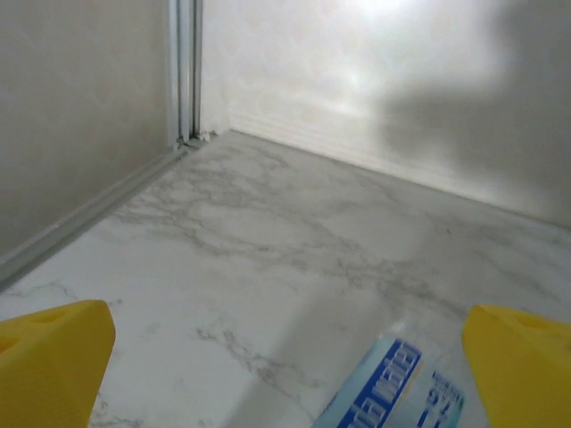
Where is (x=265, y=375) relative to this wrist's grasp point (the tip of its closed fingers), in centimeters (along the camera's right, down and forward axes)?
(-1.4, 7.9, 13.7)

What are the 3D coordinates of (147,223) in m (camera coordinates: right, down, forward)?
(-0.132, 0.010, 0.336)

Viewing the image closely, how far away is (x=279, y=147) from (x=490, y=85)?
275 millimetres

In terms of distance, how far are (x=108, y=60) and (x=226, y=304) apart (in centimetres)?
30.5

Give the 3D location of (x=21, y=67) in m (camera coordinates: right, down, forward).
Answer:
(-0.224, -0.124, 0.295)

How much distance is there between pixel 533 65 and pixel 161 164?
45.2 cm

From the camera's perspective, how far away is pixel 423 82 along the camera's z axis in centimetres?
42.1

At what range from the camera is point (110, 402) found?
204 mm

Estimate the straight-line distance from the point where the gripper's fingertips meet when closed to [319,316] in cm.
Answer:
19.3

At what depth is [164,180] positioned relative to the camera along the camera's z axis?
399 mm

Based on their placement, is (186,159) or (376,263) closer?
(376,263)

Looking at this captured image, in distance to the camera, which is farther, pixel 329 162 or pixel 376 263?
pixel 329 162

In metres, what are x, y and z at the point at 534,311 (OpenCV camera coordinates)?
(0.231, 0.092, 0.319)

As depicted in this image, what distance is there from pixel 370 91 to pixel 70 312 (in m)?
0.437

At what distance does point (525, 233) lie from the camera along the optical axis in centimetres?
42.6

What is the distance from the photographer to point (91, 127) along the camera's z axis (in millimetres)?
388

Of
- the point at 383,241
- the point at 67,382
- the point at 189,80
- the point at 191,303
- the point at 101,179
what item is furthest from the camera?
the point at 189,80

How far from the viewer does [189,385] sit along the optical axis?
0.719 feet

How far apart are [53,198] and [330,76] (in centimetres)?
35.5

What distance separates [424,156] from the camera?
46.9 centimetres

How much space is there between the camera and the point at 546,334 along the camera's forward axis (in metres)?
0.074

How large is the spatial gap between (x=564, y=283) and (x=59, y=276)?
475mm

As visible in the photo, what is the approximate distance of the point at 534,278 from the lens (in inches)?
14.08

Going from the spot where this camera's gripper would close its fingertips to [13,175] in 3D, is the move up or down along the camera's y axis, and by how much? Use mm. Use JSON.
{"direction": "up", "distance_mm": 64}

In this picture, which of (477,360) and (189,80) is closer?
(477,360)

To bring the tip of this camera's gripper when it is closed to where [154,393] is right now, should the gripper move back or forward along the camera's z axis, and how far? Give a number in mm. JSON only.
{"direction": "forward", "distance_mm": 117}

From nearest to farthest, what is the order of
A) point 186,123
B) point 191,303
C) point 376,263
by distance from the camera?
point 191,303 → point 376,263 → point 186,123
